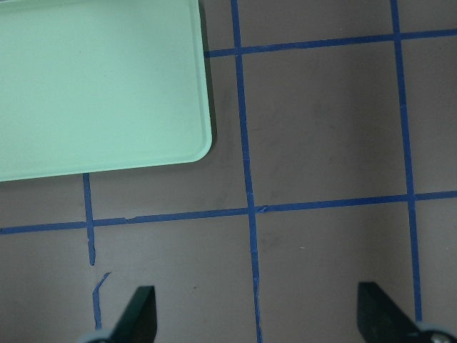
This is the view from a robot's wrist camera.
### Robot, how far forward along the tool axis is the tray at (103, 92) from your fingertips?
345 mm

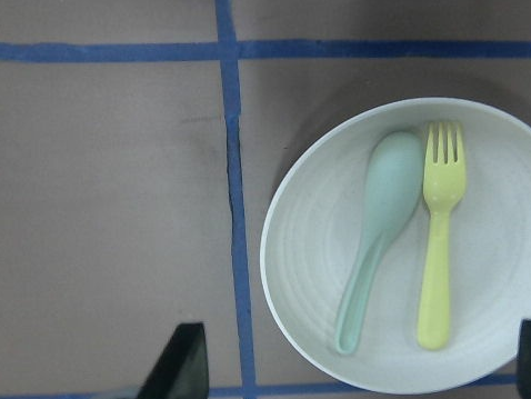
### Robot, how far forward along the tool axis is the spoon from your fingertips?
156 mm

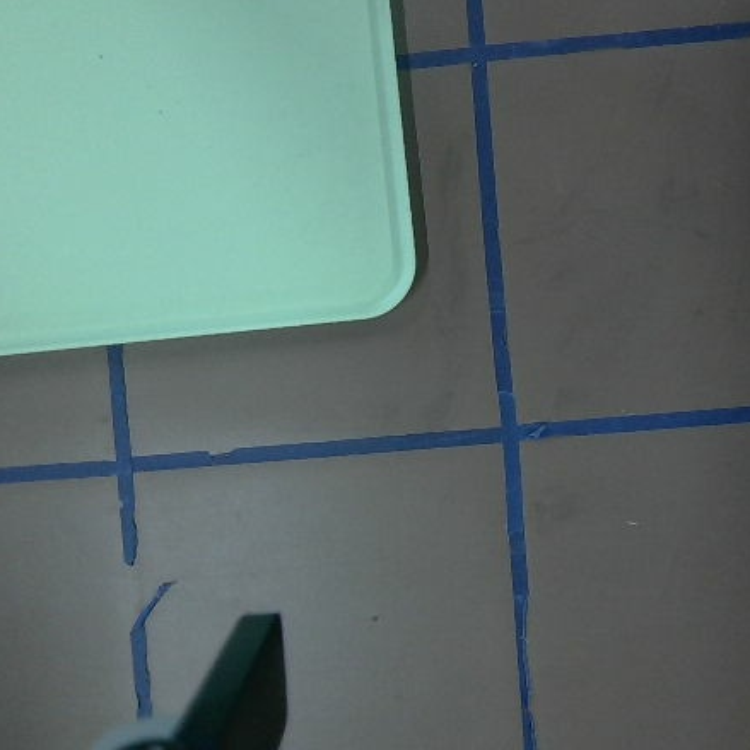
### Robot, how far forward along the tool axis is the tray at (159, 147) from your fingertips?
346 mm

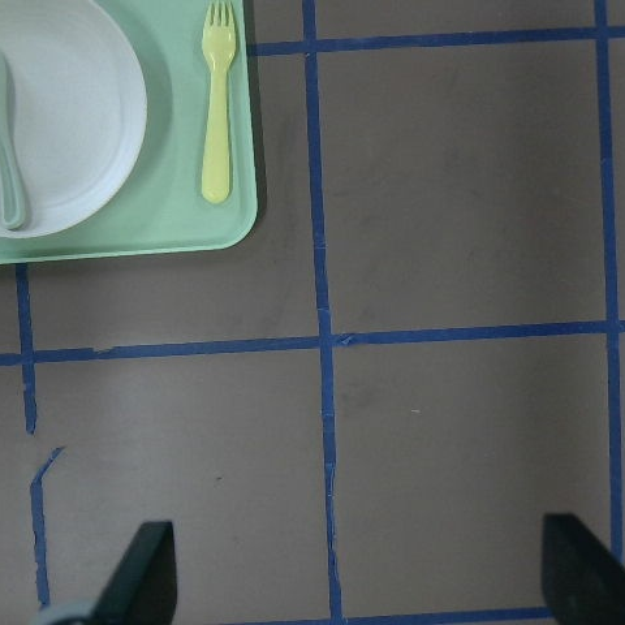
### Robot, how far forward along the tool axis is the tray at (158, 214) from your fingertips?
336 mm

